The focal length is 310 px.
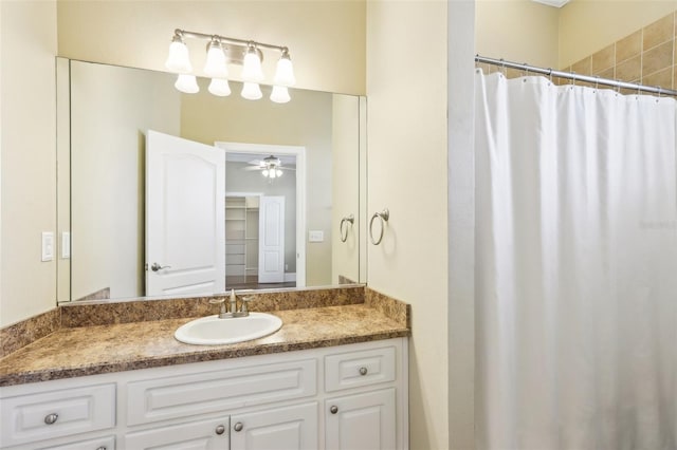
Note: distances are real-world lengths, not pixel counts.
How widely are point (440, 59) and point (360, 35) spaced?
36.5 inches

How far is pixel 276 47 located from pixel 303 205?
2.96 feet

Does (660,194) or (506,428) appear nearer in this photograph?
(506,428)

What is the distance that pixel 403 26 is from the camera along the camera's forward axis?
4.88 ft

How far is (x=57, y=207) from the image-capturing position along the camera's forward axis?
1.42 metres

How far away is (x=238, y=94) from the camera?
175cm

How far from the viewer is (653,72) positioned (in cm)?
173

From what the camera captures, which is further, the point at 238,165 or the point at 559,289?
the point at 238,165

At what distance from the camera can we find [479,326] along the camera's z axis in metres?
1.30

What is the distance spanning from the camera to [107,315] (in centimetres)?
150

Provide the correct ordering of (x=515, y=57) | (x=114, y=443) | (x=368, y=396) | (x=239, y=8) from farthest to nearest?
(x=515, y=57) > (x=239, y=8) > (x=368, y=396) > (x=114, y=443)

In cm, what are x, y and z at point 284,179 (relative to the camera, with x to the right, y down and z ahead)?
(-32, -27, 183)

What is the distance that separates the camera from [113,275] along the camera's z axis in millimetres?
1546

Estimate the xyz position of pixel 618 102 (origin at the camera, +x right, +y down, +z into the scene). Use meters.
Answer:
(1.35, -0.59, 1.51)

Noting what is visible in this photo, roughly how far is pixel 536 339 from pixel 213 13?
2258 mm

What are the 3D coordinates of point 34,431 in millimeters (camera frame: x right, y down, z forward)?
(-983, 668, 1011)

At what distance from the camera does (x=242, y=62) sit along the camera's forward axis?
1.71 m

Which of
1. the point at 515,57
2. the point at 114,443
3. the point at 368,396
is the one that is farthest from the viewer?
the point at 515,57

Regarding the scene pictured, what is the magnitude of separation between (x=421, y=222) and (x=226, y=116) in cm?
121

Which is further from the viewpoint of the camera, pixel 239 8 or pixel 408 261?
pixel 239 8

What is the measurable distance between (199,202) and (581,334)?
6.60ft

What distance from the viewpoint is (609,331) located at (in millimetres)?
1512

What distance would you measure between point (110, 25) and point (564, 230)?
238 centimetres
